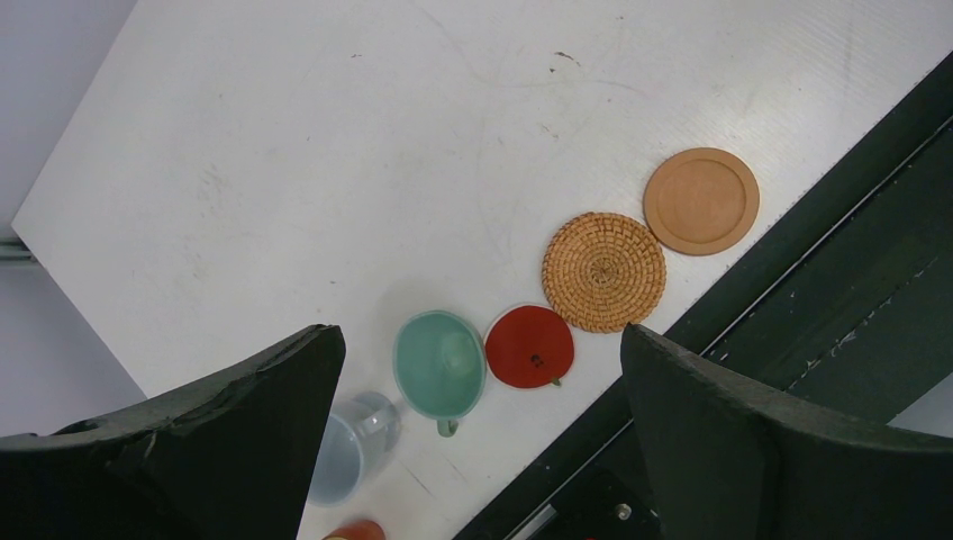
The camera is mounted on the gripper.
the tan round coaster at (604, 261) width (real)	108mm
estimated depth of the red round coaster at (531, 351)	460mm
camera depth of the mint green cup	474mm
